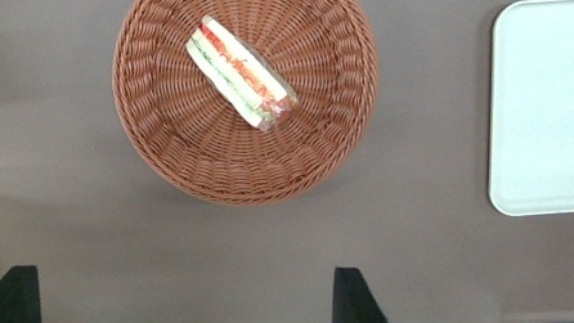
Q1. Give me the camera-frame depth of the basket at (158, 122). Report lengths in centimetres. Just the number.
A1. 59.8

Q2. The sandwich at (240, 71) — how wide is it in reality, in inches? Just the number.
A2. 2.2

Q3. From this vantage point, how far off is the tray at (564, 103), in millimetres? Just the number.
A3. 605

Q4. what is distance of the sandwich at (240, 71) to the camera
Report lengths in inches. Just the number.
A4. 20.0

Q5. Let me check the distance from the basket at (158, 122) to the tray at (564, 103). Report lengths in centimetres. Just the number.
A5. 49.3

